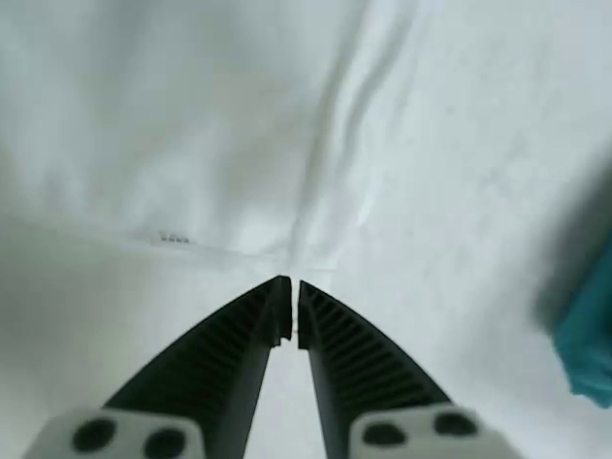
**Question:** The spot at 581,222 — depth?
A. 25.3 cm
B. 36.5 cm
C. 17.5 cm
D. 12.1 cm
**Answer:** C.

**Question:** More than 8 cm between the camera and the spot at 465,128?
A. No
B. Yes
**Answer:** B.

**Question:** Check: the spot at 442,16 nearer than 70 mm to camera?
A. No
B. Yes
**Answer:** A.

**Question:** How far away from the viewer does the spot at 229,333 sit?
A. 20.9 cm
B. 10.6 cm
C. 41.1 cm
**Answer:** B.

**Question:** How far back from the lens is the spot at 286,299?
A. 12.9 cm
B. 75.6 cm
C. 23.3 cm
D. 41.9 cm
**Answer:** A.

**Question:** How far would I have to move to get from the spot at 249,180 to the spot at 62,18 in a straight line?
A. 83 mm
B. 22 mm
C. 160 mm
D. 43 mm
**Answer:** A.

